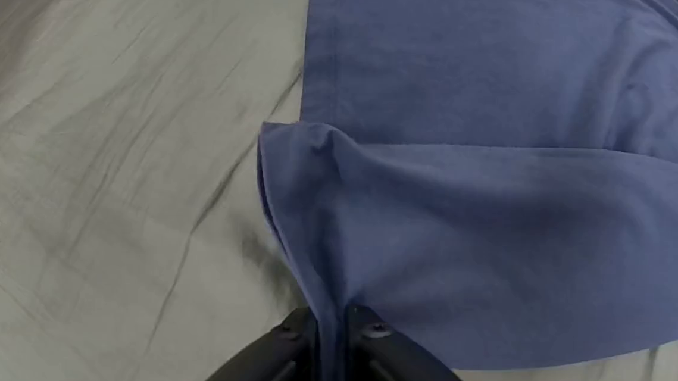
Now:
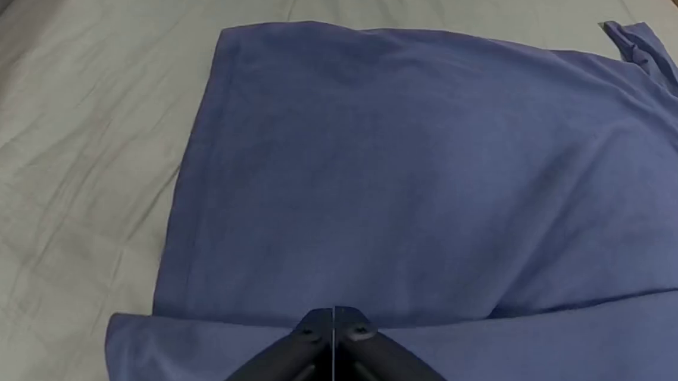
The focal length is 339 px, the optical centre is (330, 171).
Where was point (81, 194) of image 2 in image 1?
[126, 167]
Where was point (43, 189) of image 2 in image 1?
[74, 160]
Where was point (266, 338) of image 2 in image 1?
hidden
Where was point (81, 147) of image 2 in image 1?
[124, 108]
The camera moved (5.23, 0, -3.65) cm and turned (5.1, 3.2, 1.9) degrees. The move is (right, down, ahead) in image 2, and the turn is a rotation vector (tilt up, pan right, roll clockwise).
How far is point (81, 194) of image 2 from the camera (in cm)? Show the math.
In image 1: (126, 167)
Lens distortion: too large to triangulate
Estimated depth: about 19.7 cm
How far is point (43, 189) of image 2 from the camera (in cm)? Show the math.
In image 1: (74, 160)
Lens distortion: too large to triangulate
Estimated depth: about 19.8 cm
